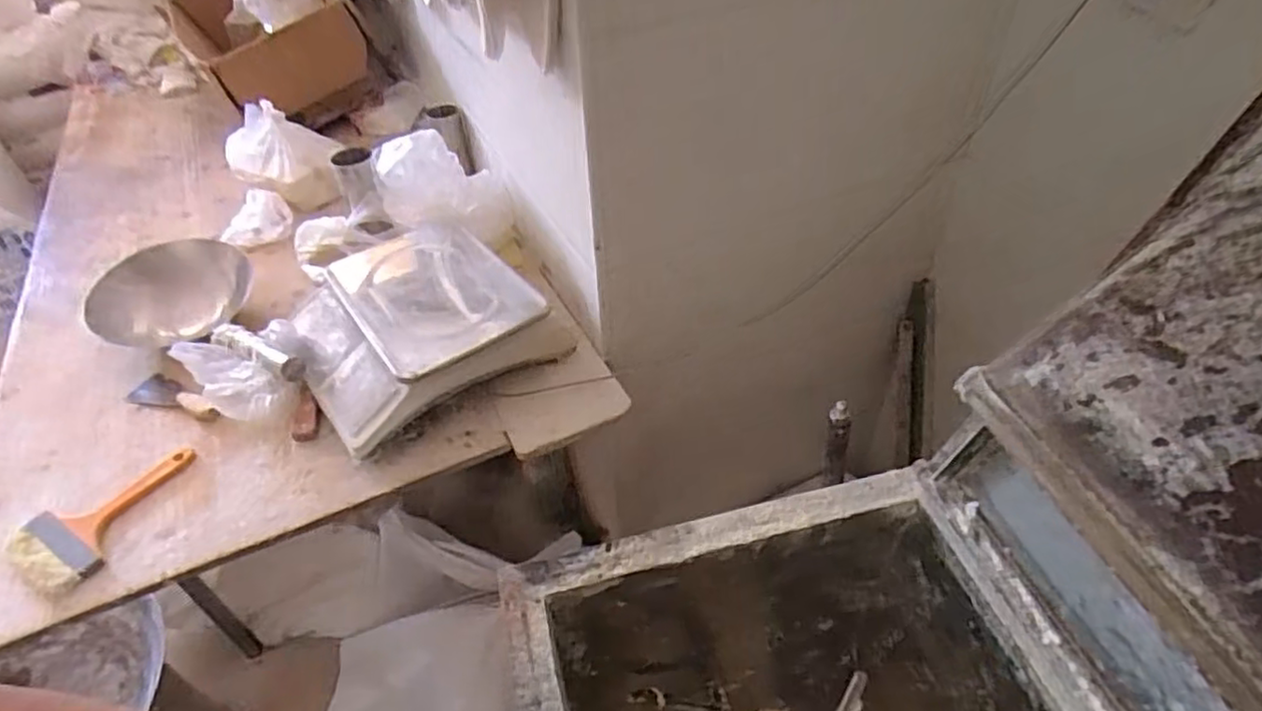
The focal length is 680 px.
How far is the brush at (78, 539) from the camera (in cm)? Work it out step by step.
Edge pixels: (11, 564), (196, 453)
Real size across the line of sight ≈ 26.3 cm
Size in pixels = √((196 - 11)² + (564 - 453)²) = 216 px
Distance from the camera = focal length · real size / size in pixels = 680 · 26.3 / 216 = 82.8 cm
